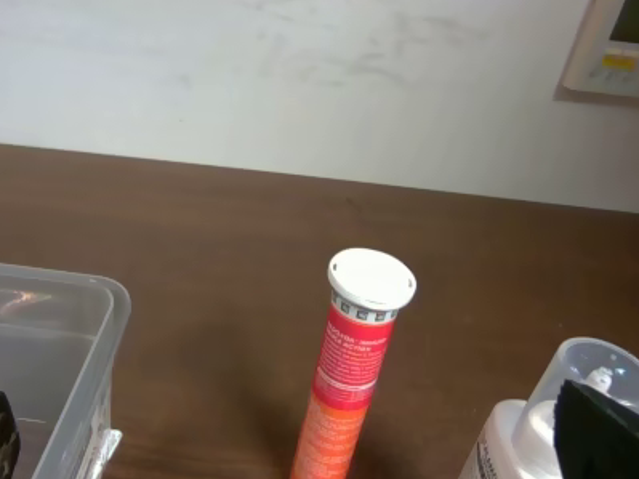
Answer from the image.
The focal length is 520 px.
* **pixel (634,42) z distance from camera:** 62.5 centimetres
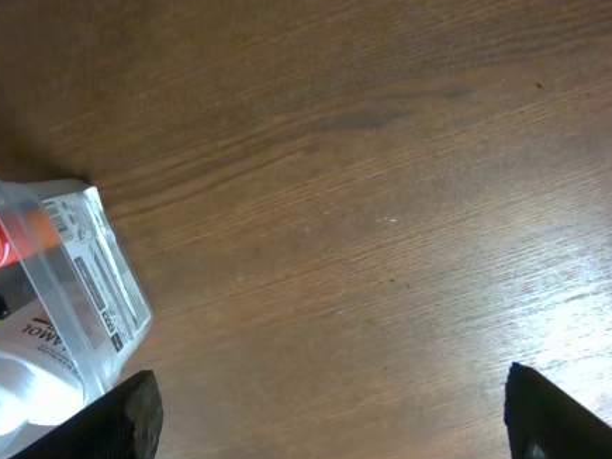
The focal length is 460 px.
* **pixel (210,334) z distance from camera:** 31.6 centimetres
